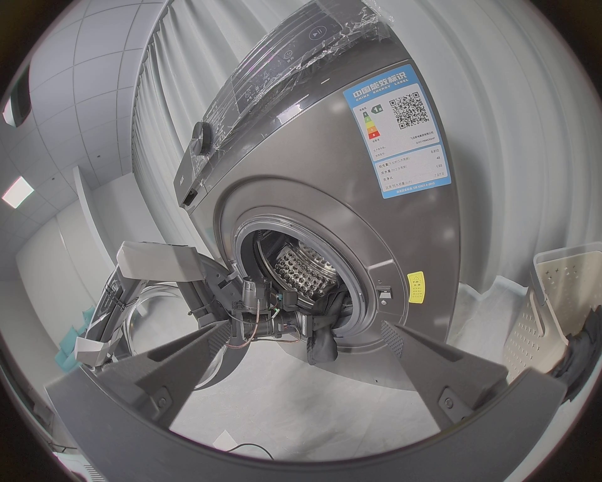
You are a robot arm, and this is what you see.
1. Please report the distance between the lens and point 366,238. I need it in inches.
7.4 in
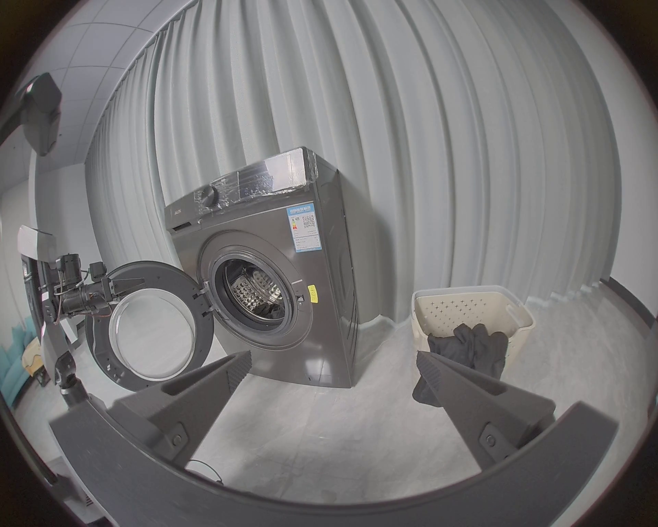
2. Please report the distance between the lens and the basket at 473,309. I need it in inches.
22.5 in
